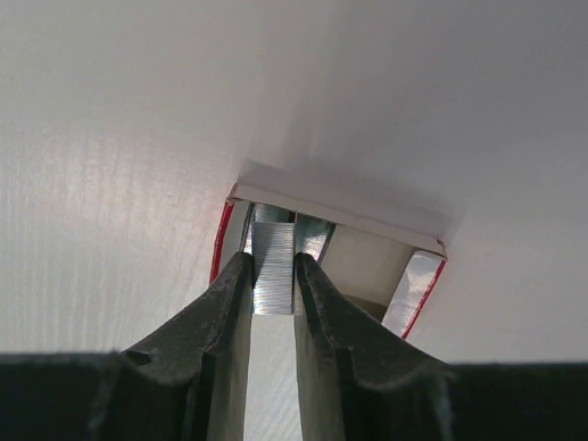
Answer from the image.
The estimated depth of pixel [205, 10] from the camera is 128 mm.
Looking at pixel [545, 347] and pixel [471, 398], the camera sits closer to pixel [471, 398].
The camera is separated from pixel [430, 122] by 136 mm.
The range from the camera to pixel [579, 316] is 161 mm.
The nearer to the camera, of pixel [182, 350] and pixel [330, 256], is pixel [182, 350].
